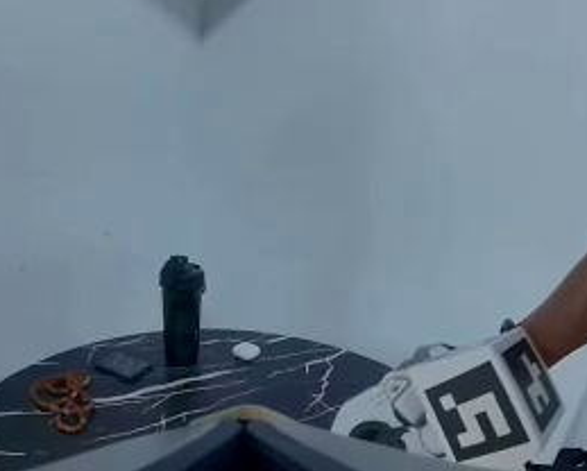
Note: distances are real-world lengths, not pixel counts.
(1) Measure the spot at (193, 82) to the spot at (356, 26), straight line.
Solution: roughly 0.538 metres
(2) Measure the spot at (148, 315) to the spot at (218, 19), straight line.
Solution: roughly 0.993 metres
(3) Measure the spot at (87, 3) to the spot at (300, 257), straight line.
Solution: roughly 0.850 metres
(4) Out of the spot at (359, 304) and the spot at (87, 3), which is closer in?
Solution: the spot at (87, 3)
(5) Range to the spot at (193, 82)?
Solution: roughly 1.043 metres
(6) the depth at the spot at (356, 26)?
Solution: roughly 0.940 metres
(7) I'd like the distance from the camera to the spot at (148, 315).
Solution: roughly 0.867 metres
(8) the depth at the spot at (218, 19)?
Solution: roughly 1.041 metres
